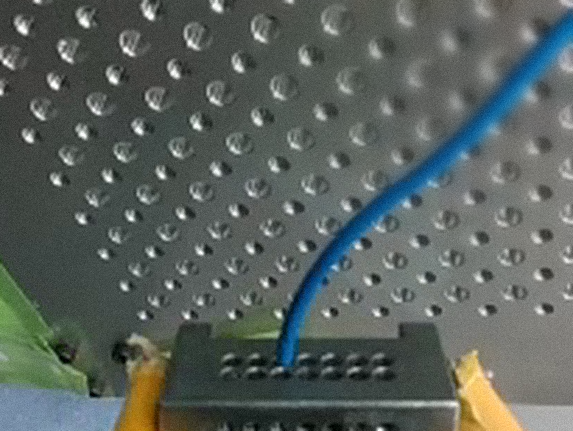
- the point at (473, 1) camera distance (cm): 22.0
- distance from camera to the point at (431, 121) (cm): 25.4
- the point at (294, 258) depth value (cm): 31.3
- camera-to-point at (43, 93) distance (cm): 26.8
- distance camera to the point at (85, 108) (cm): 27.0
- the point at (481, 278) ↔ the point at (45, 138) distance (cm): 16.0
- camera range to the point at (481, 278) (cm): 30.5
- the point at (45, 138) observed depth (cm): 28.3
